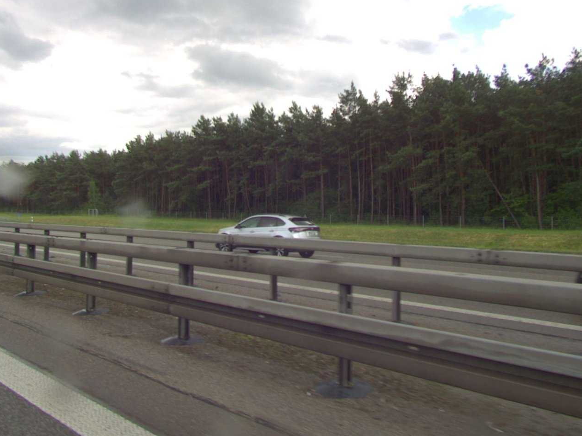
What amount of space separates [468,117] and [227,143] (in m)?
31.8

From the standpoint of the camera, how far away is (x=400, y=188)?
175 feet

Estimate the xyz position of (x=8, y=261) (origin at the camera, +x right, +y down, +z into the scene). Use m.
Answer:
(-7.90, 1.18, 12.39)

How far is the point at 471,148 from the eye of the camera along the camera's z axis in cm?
4237

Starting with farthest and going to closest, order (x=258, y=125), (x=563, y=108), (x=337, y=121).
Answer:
(x=258, y=125)
(x=337, y=121)
(x=563, y=108)

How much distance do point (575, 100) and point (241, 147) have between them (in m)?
35.4

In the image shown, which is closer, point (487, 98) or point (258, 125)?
point (487, 98)

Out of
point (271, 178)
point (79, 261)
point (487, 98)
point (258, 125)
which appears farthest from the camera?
point (271, 178)

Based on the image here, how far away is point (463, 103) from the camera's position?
45.8 m

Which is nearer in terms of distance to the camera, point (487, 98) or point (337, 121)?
point (487, 98)

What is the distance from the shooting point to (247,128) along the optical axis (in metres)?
58.6

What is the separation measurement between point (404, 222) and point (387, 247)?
46.5 m

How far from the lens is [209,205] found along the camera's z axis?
68.7 meters

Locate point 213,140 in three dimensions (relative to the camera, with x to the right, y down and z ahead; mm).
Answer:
(-10708, -10522, 62491)

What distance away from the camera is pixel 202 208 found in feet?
248

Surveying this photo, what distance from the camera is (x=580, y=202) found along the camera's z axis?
41.6 meters

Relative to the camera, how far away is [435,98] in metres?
45.4

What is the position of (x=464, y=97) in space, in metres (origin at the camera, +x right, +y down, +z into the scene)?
(15.71, -10.69, 42.69)

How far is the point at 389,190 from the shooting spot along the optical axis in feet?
191

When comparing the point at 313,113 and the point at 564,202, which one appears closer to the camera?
the point at 564,202

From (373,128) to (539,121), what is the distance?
630 inches

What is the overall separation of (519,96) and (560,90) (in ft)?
9.80

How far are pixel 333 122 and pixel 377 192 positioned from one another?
10572 millimetres
